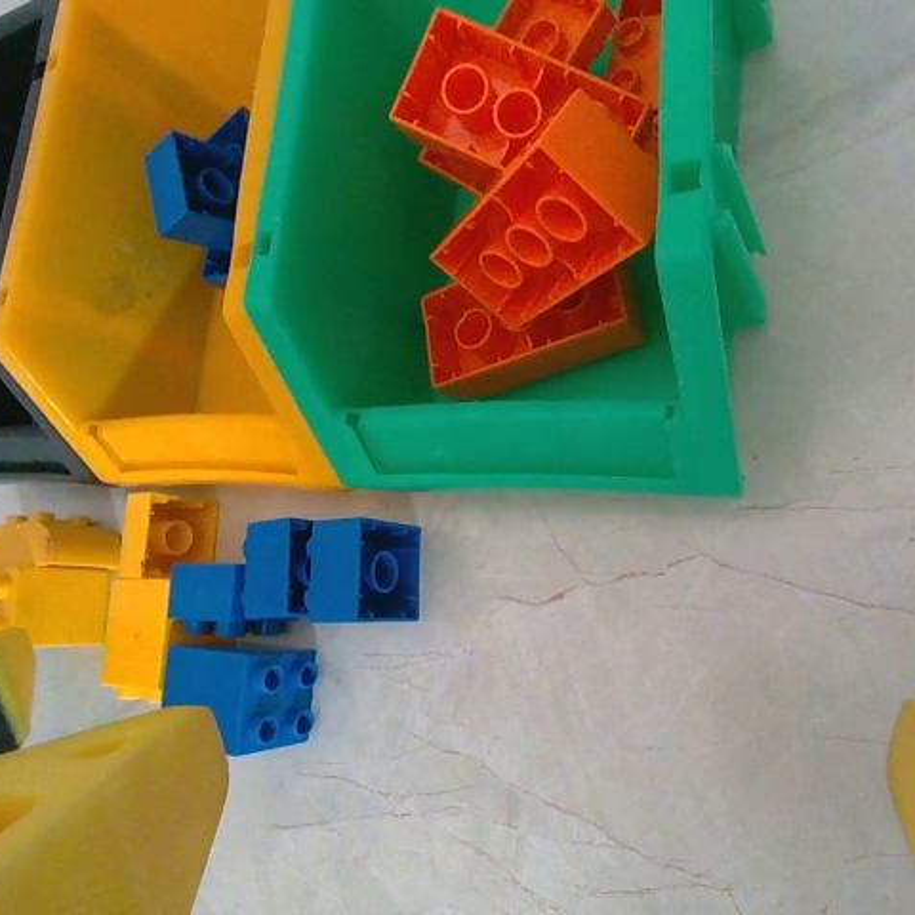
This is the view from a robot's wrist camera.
<question>are the fingers sitting to the right of the yellow bin @ (113, 332)? Write 1 for yes and 0 for no.</question>
<answer>1</answer>
<question>Along the horizontal axis of the image, is the blue brick @ (256, 694) left or right of the yellow bin @ (113, 332)?</question>
<answer>Right</answer>
<question>If the robot picked up the blue brick @ (256, 694) and carried it over to the yellow bin @ (113, 332), would it move up or down in the image?</question>
<answer>Up</answer>
<question>Does forward motion of 3 inches put the gripper's fingertips on the far side of the point level with the yellow bin @ (113, 332)? Write 1 for yes and 0 for no.</question>
<answer>0</answer>
<question>If the gripper travels 1.9 inches the way it's pointing, do its fingertips pass the point level with the blue brick @ (256, 694)? Write 1 for yes and 0 for no.</question>
<answer>0</answer>
